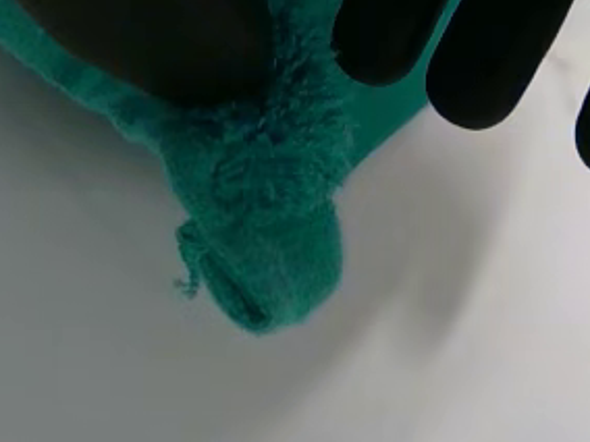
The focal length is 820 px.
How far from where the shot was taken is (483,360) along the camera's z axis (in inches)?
7.08

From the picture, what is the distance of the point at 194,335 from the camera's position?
0.149 meters

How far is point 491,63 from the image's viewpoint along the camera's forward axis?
12.6cm

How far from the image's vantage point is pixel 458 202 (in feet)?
0.650

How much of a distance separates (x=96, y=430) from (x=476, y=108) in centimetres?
7.8

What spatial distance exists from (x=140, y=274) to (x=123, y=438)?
2.8cm

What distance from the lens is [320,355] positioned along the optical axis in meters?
0.160

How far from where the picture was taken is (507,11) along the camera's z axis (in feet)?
0.404

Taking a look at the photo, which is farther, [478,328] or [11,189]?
[478,328]

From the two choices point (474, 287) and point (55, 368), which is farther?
point (474, 287)

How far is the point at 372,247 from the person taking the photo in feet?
0.585

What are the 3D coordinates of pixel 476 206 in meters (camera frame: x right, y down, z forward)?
(0.045, -0.004, 0.202)

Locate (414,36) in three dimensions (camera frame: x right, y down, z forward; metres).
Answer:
(0.020, -0.030, 0.131)

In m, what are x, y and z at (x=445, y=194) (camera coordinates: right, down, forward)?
(0.037, -0.007, 0.198)

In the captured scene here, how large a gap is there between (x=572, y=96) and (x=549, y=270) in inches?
2.74

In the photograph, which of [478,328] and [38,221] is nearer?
[38,221]

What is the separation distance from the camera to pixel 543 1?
122mm

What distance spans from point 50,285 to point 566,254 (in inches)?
5.18

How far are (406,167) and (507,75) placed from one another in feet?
0.229

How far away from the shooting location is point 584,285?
0.209 m
